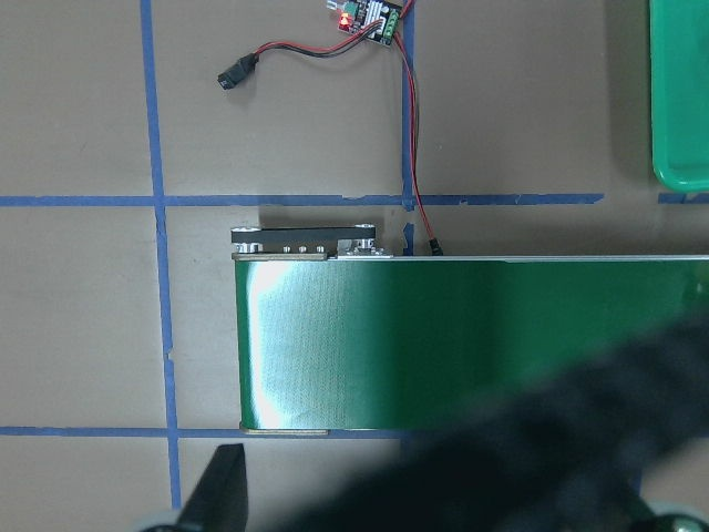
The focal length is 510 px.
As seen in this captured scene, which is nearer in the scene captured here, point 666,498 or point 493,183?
point 493,183

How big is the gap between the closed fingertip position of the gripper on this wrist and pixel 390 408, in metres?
0.29

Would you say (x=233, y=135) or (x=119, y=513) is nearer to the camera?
(x=233, y=135)

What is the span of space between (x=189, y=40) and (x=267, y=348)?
292mm

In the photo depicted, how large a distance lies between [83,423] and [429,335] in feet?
1.22

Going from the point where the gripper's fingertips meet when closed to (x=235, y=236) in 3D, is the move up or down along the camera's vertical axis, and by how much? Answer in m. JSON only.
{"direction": "up", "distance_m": 0.084}

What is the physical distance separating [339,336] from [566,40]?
1.109ft

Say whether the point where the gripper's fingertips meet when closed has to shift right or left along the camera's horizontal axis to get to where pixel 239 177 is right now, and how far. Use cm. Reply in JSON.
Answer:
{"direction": "left", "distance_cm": 12.5}

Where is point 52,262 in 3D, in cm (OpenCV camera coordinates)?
(-30.1, -0.6, 50.7)

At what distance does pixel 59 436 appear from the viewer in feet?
1.75

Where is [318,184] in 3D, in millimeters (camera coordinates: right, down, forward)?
(-37, -80, 491)

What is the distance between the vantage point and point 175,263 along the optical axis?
1.656 ft

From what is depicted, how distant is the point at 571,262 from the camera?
0.42 m

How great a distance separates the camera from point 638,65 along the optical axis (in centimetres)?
47.0

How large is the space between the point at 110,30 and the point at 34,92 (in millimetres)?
94

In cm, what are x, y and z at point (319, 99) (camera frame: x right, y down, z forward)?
(-3.5, -15.8, 47.9)

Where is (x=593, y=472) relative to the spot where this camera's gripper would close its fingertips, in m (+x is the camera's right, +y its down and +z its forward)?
(0.049, -0.004, -0.027)

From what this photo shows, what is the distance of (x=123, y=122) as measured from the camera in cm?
48.7

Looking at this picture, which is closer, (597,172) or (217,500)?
(217,500)

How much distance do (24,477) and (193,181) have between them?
36.5cm

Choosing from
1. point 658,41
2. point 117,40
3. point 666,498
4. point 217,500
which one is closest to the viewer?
point 217,500

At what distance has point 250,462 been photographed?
0.53 meters

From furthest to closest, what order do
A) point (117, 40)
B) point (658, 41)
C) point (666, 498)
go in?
point (666, 498)
point (117, 40)
point (658, 41)

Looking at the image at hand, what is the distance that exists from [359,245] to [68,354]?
1.052 ft

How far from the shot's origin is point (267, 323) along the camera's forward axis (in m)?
0.44

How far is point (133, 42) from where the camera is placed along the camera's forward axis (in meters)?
0.48

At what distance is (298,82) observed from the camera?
0.48m
